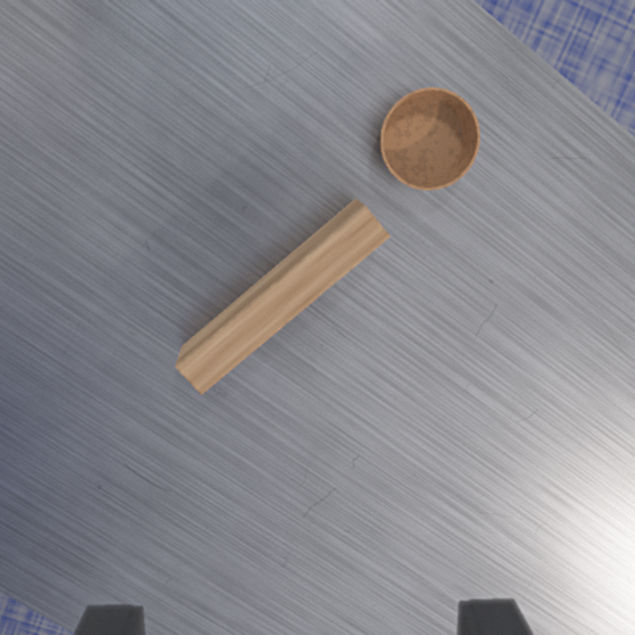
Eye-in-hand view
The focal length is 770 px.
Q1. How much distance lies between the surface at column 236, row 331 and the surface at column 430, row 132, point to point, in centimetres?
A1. 11.0

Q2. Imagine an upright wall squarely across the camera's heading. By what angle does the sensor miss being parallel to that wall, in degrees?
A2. 75

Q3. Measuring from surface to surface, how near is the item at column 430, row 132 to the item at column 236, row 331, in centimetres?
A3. 1.6

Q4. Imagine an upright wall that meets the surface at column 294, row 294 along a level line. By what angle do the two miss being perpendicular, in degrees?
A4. 0

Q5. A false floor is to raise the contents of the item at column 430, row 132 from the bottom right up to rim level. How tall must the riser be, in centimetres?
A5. 1.3

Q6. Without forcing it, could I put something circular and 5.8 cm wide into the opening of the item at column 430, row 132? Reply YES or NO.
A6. NO

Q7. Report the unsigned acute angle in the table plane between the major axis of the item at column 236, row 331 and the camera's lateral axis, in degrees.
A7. 40

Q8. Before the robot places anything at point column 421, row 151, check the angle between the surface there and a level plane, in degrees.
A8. 0

